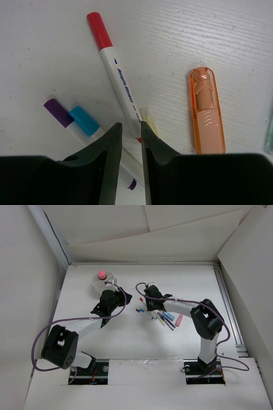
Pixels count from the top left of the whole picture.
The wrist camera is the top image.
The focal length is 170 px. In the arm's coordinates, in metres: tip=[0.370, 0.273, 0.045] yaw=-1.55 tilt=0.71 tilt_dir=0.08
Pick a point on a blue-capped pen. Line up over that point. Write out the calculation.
Blue-capped pen: at (83, 120)
Where the gripper would land: (132, 120)
Offset right in the image ~ -0.047 m
Offset up in the image ~ 0.001 m
Image right, in the arm's axes = (cos(yaw), sin(yaw)) = (cos(-1.55), sin(-1.55)) = (0.021, -1.000)
Image up, in the arm's axes = (-sin(yaw), cos(yaw)) = (1.000, 0.021)
Move = offset right * image right + offset up * image up = -0.047 * (0.021, -1.000) + 0.001 * (1.000, 0.021) = (0.000, 0.047) m
New position = tip + move = (0.370, 0.273) + (0.000, 0.047) = (0.370, 0.320) m
Distance to move = sqrt(0.000**2 + 0.047**2) = 0.047 m
Lined up to begin with (within 0.02 m)? 0.047 >= 0.02, so no
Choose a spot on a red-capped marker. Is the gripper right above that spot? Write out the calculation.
Red-capped marker: at (114, 72)
Where the gripper would land: (132, 120)
Offset right in the image ~ -0.015 m
Offset up in the image ~ 0.045 m
Image right, in the arm's axes = (cos(yaw), sin(yaw)) = (cos(-1.55), sin(-1.55)) = (0.021, -1.000)
Image up, in the arm's axes = (-sin(yaw), cos(yaw)) = (1.000, 0.021)
Move = offset right * image right + offset up * image up = -0.015 * (0.021, -1.000) + 0.045 * (1.000, 0.021) = (0.045, 0.016) m
New position = tip + move = (0.370, 0.273) + (0.045, 0.016) = (0.415, 0.289) m
Distance to move = sqrt(0.045**2 + 0.016**2) = 0.048 m
Lined up (within 0.02 m)? 0.048 >= 0.02, so no
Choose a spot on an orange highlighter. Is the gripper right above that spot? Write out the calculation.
Orange highlighter: at (207, 111)
Where the gripper would land: (132, 120)
Offset right in the image ~ 0.066 m
Offset up in the image ~ 0.012 m
Image right, in the arm's axes = (cos(yaw), sin(yaw)) = (cos(-1.55), sin(-1.55)) = (0.021, -1.000)
Image up, in the arm's axes = (-sin(yaw), cos(yaw)) = (1.000, 0.021)
Move = offset right * image right + offset up * image up = 0.066 * (0.021, -1.000) + 0.012 * (1.000, 0.021) = (0.013, -0.066) m
New position = tip + move = (0.370, 0.273) + (0.013, -0.066) = (0.383, 0.207) m
Distance to move = sqrt(0.013**2 + (-0.066)**2) = 0.067 m
Lined up (within 0.02 m)? 0.067 >= 0.02, so no
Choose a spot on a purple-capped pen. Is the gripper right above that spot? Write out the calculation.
Purple-capped pen: at (58, 111)
Where the gripper would land: (132, 120)
Offset right in the image ~ -0.071 m
Offset up in the image ~ 0.009 m
Image right, in the arm's axes = (cos(yaw), sin(yaw)) = (cos(-1.55), sin(-1.55)) = (0.021, -1.000)
Image up, in the arm's axes = (-sin(yaw), cos(yaw)) = (1.000, 0.021)
Move = offset right * image right + offset up * image up = -0.071 * (0.021, -1.000) + 0.009 * (1.000, 0.021) = (0.008, 0.071) m
New position = tip + move = (0.370, 0.273) + (0.008, 0.071) = (0.378, 0.344) m
Distance to move = sqrt(0.008**2 + 0.071**2) = 0.071 m
Lined up (within 0.02 m)? 0.071 >= 0.02, so no
